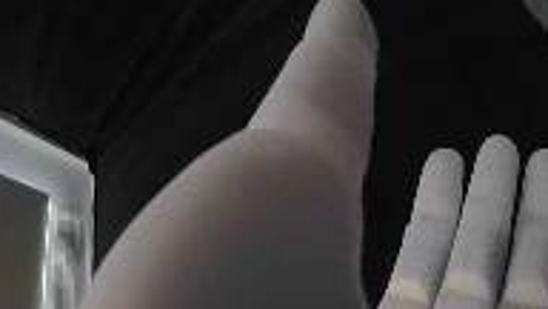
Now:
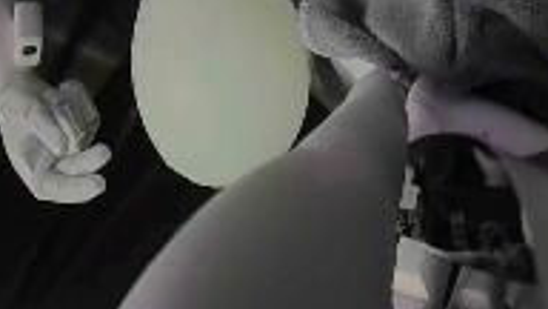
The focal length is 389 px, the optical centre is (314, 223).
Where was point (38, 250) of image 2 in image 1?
[127, 77]
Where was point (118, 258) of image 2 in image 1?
[209, 87]
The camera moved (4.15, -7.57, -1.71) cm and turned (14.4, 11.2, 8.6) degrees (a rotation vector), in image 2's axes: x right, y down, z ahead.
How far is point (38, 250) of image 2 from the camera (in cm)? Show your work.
Match in image 1: (127, 77)
Lens distortion: too large to triangulate
Depth ≈ 132.6 cm
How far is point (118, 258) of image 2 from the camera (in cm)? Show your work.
Match in image 1: (209, 87)
Lens distortion: too large to triangulate
Depth ≈ 120.0 cm
